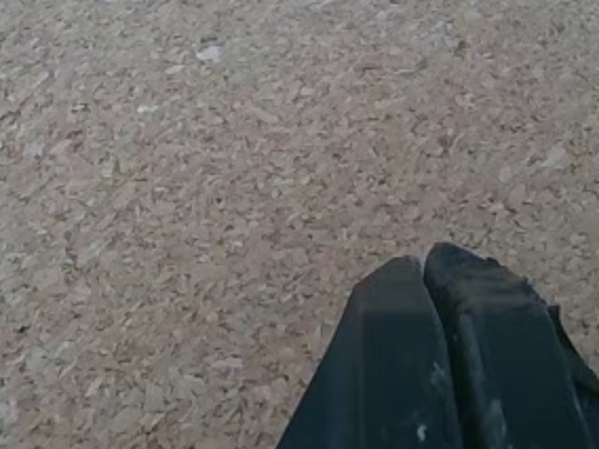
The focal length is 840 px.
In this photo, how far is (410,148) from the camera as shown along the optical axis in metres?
0.125

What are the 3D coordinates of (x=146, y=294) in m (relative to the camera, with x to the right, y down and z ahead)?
(-0.020, 0.009, 0.109)

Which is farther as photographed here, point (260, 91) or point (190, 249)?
point (260, 91)

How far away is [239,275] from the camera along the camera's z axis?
0.111 m

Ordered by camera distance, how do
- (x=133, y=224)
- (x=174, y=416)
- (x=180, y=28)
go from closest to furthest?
(x=174, y=416) → (x=133, y=224) → (x=180, y=28)

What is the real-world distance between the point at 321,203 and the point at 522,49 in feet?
0.164

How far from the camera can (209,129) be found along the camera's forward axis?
130 mm

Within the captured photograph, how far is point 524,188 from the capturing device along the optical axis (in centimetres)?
11.8

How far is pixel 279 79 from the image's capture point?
138mm

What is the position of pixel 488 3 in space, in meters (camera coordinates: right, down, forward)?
(0.035, -0.041, 0.150)

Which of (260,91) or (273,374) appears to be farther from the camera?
(260,91)

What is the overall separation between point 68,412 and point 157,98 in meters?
0.057

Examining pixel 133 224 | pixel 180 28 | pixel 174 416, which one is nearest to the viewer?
pixel 174 416

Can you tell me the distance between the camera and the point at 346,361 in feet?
0.256

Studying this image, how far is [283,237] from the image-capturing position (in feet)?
0.376

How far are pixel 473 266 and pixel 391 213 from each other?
0.078 feet

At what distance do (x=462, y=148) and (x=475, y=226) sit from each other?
16 millimetres

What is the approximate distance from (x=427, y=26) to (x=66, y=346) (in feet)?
0.274

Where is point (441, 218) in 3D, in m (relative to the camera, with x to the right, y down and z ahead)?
(0.020, -0.001, 0.116)

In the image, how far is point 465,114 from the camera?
130 millimetres

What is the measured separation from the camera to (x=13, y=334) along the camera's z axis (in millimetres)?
106

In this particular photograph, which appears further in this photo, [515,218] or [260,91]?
[260,91]
